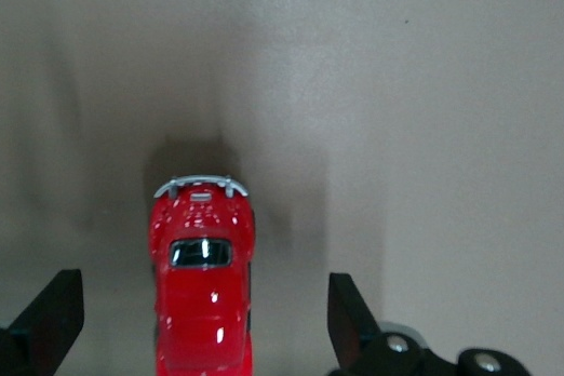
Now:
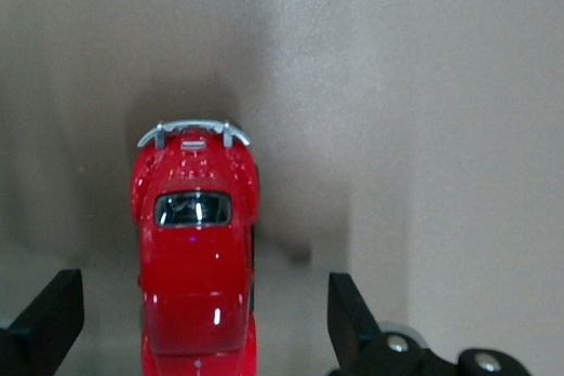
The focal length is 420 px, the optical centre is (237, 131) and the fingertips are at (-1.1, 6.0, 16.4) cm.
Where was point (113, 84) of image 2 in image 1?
[133, 140]
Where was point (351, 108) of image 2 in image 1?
[334, 161]
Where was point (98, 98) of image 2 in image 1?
[120, 151]
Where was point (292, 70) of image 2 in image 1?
[283, 130]
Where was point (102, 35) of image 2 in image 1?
[122, 98]
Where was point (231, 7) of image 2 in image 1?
[232, 79]
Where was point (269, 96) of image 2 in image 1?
[264, 151]
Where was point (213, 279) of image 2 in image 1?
[217, 310]
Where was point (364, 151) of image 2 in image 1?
[345, 196]
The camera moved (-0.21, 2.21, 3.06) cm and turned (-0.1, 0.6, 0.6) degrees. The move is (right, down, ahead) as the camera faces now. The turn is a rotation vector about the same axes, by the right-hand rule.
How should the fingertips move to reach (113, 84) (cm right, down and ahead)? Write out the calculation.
In image 1: (133, 140)
Lens distortion: small
Without the rotation = (133, 140) rotated by (0.1, -0.6, -0.6) degrees = (128, 140)
Shift in y = 140 - 84 = 56 px
Pixels from centre = 140 - 131 = 9 px
Depth = (focal length × move down - pixels from centre × move ahead) / shift = (420 × 2.21 - 9 × 3.06) / 56 = (928.2 - 27.54) / 56 = 900.66 / 56 = 16.1 cm
Right of the camera = (x - centre x) × depth / focal length = (113 - 237) × 16.1 / 420 = -4.8 cm
Down from the camera = (y - centre y) × depth / focal length = (84 - 131) × 16.1 / 420 = -1.8 cm
From the fingertips = (right, down, depth) - fingertips = (-4.8, -1.8, 16.1) - (-1.1, 6.0, 16.4) = (-3.7, -7.8, -0.3) cm
Between the fingers? no
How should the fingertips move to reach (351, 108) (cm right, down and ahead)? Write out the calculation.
In image 1: (334, 161)
Lens distortion: small
Without the rotation = (334, 161) rotated by (0.1, -0.6, -0.6) degrees = (330, 159)
Shift in y = 159 - 108 = 51 px
Pixels from centre = 159 - 131 = 28 px
Depth = (focal length × move down - pixels from centre × move ahead) / shift = (420 × 2.21 - 28 × 3.06) / 51 = (928.2 - 85.68) / 51 = 842.52 / 51 = 16.5 cm
Right of the camera = (x - centre x) × depth / focal length = (351 - 237) × 16.5 / 420 = 4.5 cm
Down from the camera = (y - centre y) × depth / focal length = (108 - 131) × 16.5 / 420 = -0.9 cm
From the fingertips = (right, down, depth) - fingertips = (4.5, -0.9, 16.5) - (-1.1, 6.0, 16.4) = (5.6, -6.9, 0.1) cm
Between the fingers? no
